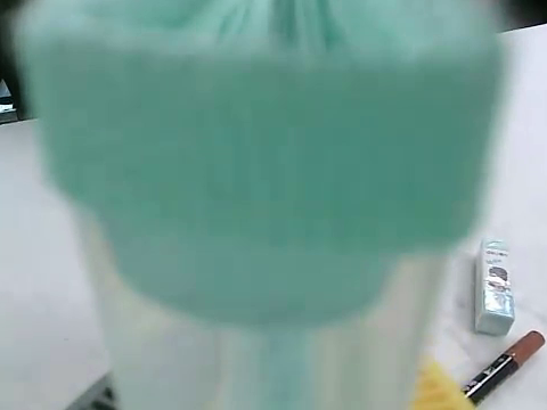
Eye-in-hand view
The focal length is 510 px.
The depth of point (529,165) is 0.374 meters.
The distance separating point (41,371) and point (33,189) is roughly 0.161 meters.
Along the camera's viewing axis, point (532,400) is 0.243 meters out.
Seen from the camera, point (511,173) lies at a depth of 0.368 meters.
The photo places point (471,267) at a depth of 0.307 meters.
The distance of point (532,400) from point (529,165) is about 0.186 meters.
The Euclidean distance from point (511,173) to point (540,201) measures 0.031 meters.
